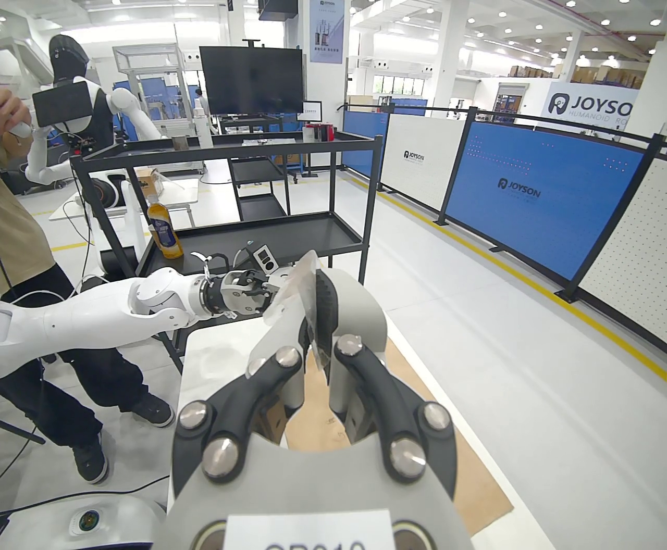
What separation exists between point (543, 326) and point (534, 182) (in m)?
1.137

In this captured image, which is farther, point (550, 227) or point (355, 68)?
point (355, 68)

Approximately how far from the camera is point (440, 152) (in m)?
2.608

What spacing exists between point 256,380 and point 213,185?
12.260 feet

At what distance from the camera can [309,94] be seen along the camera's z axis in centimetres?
347.0

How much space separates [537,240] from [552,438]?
60.30 inches

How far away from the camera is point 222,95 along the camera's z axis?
2964 millimetres

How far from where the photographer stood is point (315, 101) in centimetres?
334.4

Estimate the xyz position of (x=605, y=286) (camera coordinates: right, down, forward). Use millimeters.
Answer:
(1912, 97, 1630)

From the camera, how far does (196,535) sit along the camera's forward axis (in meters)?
0.044

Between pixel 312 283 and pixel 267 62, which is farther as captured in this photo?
pixel 267 62

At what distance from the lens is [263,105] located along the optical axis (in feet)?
10.372

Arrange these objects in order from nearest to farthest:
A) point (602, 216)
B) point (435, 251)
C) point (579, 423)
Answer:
point (579, 423) < point (602, 216) < point (435, 251)

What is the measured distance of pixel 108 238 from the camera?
2.058 feet

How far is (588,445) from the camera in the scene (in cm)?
100.1

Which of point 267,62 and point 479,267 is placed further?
point 267,62

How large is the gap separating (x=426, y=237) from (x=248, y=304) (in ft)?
7.791

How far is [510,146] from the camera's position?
201.0 cm

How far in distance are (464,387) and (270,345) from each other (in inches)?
55.79

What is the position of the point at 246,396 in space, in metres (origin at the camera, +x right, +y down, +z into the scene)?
(-0.024, 0.035, 0.070)

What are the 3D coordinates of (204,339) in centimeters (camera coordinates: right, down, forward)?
(-34.9, 18.7, 67.4)

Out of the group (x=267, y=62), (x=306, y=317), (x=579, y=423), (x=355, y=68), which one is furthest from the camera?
(x=355, y=68)

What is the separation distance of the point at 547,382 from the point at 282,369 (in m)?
1.727
